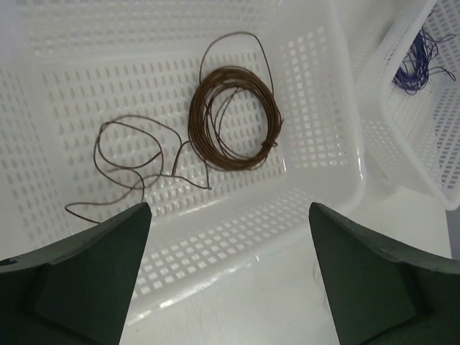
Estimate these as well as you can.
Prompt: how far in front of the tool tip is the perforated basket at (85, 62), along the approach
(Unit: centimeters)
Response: 19

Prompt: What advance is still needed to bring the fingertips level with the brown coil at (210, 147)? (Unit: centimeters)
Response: 16

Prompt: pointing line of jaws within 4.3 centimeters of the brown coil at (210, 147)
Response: No.

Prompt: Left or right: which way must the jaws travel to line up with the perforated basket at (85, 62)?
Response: left

